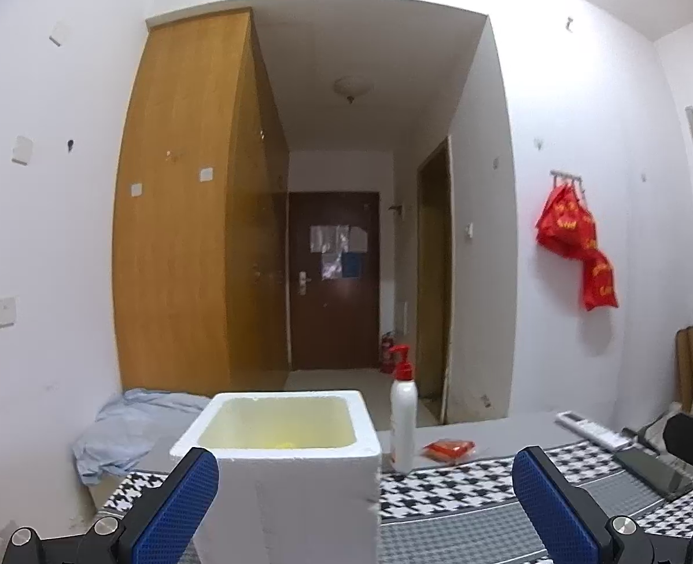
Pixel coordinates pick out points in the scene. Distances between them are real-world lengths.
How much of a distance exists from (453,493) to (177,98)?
1.88 metres

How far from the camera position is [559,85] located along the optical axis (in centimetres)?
146.9

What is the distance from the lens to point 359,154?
409.8 cm

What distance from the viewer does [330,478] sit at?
0.25 meters

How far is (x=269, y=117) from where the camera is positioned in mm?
2487

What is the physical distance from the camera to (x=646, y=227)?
1.51m

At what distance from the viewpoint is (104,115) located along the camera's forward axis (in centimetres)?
123.6

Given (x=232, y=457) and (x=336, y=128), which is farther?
(x=336, y=128)

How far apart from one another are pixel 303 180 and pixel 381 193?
36.08 inches

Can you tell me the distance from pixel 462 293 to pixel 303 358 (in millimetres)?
2404

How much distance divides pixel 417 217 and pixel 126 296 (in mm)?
2396

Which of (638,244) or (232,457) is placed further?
(638,244)

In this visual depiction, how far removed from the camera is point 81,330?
116.1cm

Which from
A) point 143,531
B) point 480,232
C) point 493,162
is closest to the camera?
point 143,531

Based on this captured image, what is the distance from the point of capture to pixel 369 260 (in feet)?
13.41

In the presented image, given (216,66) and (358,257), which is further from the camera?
(358,257)

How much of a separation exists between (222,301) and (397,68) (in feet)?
6.52

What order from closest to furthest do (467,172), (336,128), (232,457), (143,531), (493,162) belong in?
1. (143,531)
2. (232,457)
3. (493,162)
4. (467,172)
5. (336,128)

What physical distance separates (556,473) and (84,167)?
66.64 inches

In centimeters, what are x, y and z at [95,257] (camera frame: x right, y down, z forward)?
(-110.4, -15.8, 129.0)

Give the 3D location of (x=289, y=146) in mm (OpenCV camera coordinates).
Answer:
(-663, -1597, 3915)

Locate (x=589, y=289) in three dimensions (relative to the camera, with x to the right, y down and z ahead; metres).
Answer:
(1.149, -0.014, 1.419)

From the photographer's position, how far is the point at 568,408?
4.805 ft
